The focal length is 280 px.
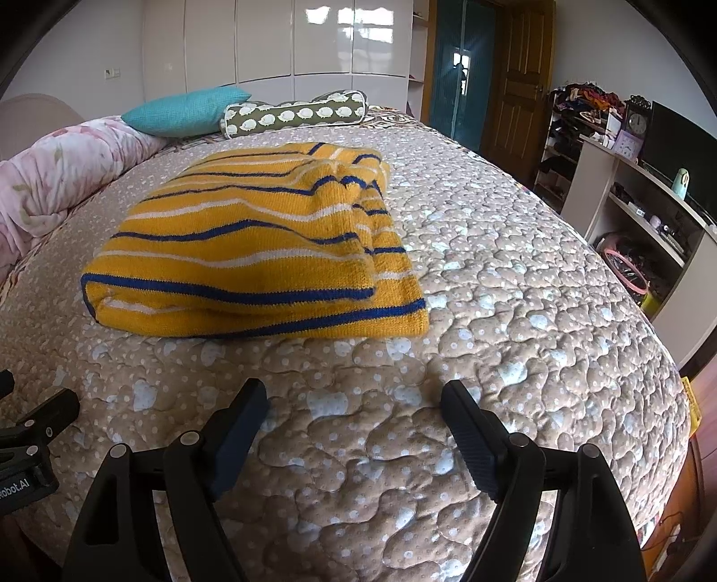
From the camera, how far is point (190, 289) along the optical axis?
0.391ft

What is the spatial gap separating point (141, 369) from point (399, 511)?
14.8cm

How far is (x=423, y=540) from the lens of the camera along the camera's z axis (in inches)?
2.95

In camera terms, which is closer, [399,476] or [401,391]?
[399,476]

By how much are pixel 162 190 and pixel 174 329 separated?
0.120 m

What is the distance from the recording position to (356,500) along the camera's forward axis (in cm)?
8.8

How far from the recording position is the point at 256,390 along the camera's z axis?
98 mm

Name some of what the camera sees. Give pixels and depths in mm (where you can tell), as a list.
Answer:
- beige quilted bedspread [516,314]: 154 mm
- wooden door [520,89]
- clock [637,120]

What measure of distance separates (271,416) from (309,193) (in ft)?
0.429

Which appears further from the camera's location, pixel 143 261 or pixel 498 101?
pixel 498 101

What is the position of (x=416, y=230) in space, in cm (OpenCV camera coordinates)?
(5.2, -6.5, 21.9)

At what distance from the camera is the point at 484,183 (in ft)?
1.065

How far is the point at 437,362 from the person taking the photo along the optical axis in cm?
13.2

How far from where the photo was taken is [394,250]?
160 mm

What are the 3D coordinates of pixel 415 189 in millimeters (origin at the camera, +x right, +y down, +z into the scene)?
(71, -137, 291)

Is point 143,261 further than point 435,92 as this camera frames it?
No

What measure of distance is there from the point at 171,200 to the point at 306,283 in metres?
0.128

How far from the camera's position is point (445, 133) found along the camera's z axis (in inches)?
100.87
